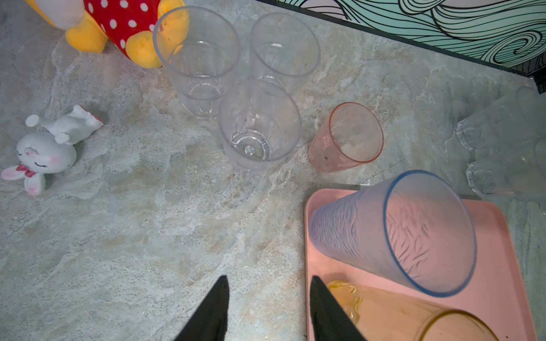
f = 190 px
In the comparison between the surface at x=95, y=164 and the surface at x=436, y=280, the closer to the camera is the surface at x=436, y=280.
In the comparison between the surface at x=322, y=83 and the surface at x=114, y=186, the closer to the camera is the surface at x=114, y=186.
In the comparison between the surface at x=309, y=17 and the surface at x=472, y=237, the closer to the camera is the surface at x=472, y=237.
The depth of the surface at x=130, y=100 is 9.9 inches.
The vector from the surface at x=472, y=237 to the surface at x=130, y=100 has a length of 14.9 inches.
